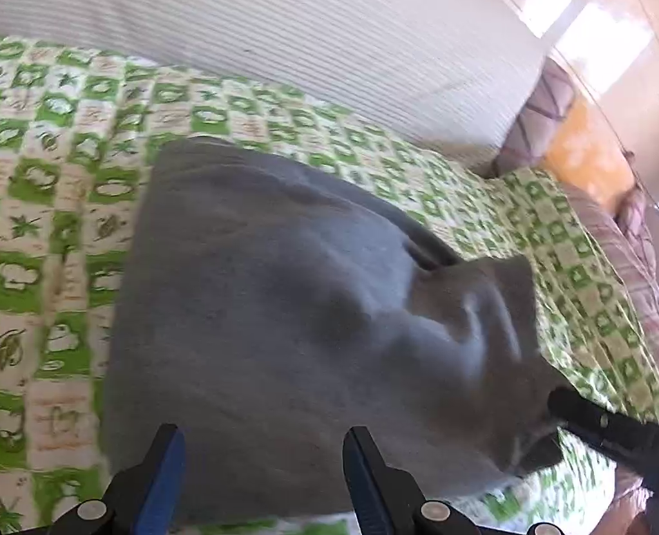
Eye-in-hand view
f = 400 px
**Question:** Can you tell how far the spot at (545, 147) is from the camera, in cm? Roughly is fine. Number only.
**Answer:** 76

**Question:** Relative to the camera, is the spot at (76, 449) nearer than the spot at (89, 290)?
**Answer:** Yes

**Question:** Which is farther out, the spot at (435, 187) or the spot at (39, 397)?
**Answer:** spot at (435, 187)

